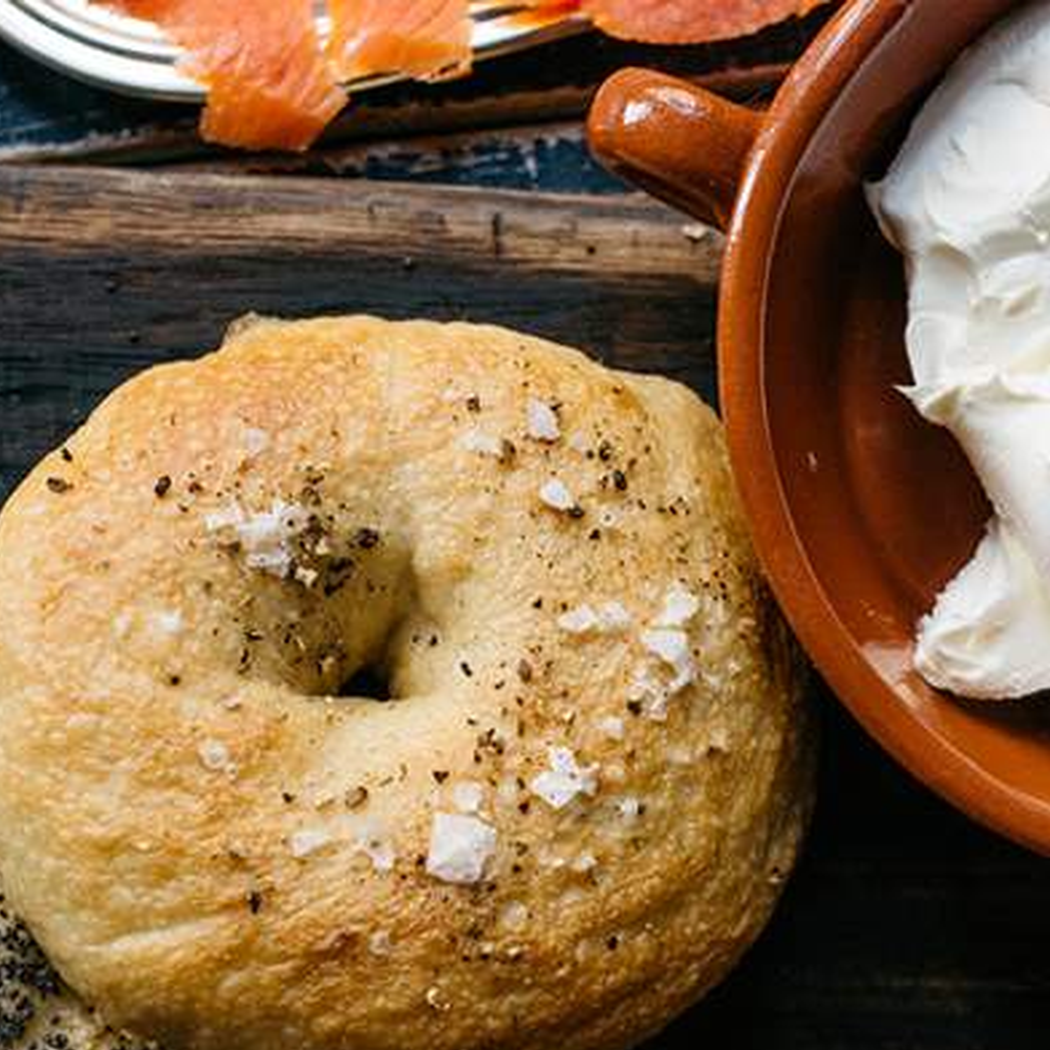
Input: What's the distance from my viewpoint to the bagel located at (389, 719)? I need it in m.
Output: 0.414 m
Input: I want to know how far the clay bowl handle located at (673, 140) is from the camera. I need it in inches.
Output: 15.7 in
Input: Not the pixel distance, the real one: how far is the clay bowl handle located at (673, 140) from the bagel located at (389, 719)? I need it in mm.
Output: 82 mm
